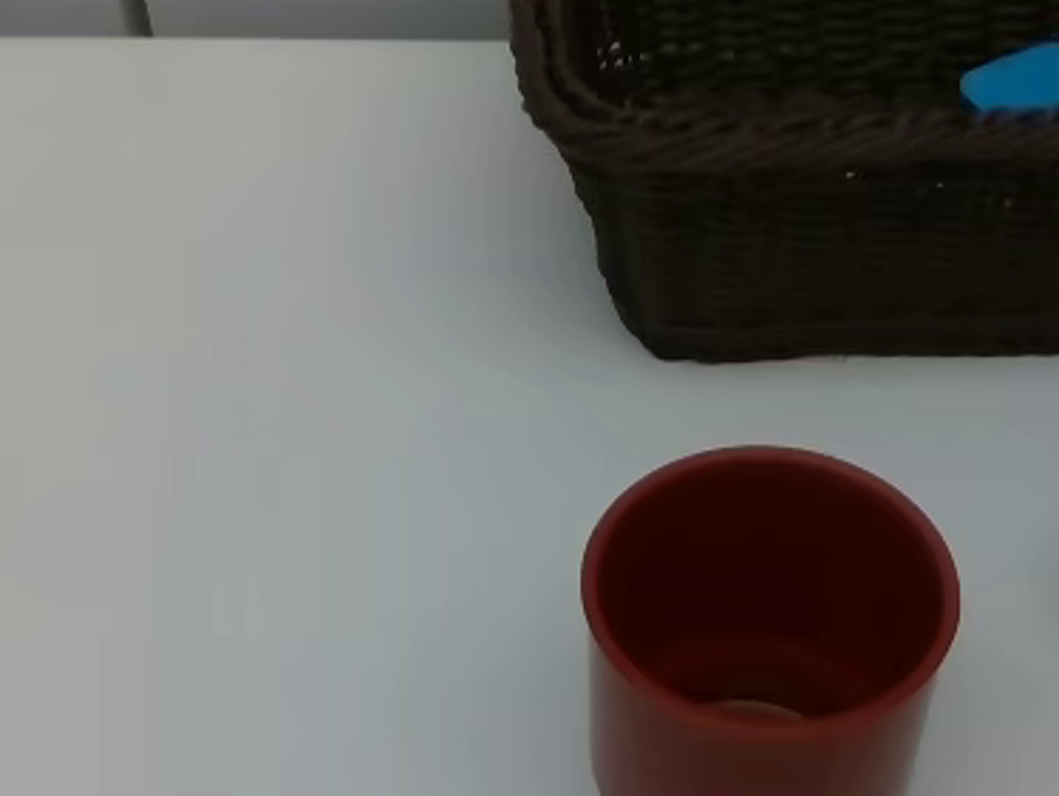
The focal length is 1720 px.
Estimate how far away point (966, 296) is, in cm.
53.8
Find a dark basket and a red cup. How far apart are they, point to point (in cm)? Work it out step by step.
Dark basket: at (740, 75), depth ~ 65.1 cm
Red cup: at (765, 590), depth ~ 43.7 cm
Gap across the image ~ 19.4 cm
Depth gap = 65.1 - 43.7 = 21.4 cm
Straight-line distance = sqrt(gap across the image**2 + depth gap**2) = sqrt(19.4**2 + 21.4**2) = 28.9 cm
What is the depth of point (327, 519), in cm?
51.6
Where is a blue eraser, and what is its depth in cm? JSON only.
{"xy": [1049, 75], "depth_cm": 60.7}
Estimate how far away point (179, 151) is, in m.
0.630
